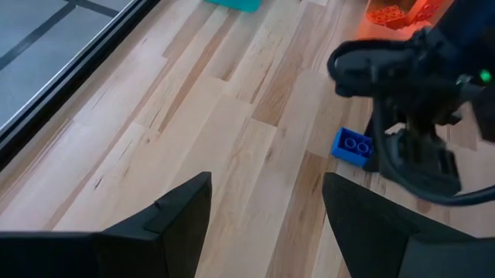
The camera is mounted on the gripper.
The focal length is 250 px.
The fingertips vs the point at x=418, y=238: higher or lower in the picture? Higher.
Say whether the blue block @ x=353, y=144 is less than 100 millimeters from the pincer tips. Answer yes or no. No.
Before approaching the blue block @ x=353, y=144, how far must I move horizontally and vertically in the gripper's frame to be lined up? 117 millimeters to the right, 53 millimeters down.
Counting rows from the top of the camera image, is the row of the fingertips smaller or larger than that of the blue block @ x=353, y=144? Larger.
